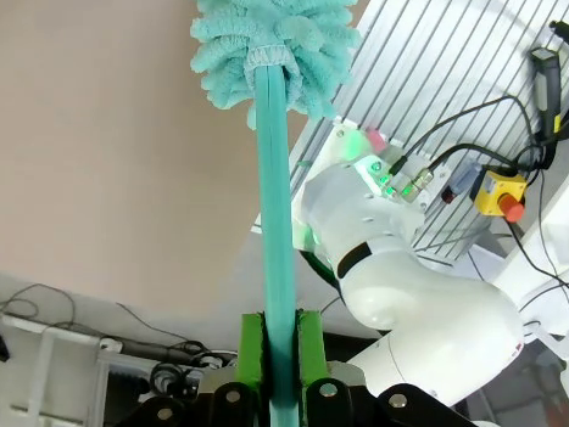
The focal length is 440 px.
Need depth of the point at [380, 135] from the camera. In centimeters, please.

67.0cm

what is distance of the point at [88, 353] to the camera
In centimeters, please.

192.9cm

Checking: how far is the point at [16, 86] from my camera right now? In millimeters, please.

396mm

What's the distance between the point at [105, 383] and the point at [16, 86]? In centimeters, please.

168.7cm

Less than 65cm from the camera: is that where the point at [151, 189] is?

yes

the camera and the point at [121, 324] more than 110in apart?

no

